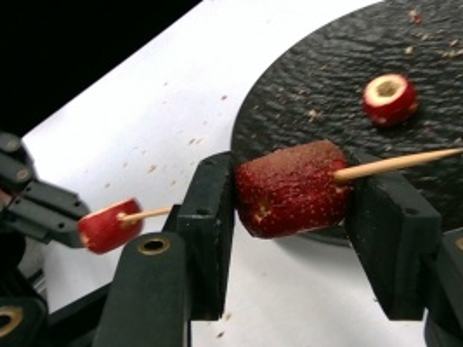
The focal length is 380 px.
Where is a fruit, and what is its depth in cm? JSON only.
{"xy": [391, 94], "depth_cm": 22.5}
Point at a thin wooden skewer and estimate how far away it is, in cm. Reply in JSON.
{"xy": [382, 167], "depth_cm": 8.9}
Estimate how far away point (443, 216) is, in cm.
16.3
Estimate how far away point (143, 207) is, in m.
0.297
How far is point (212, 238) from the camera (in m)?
0.072
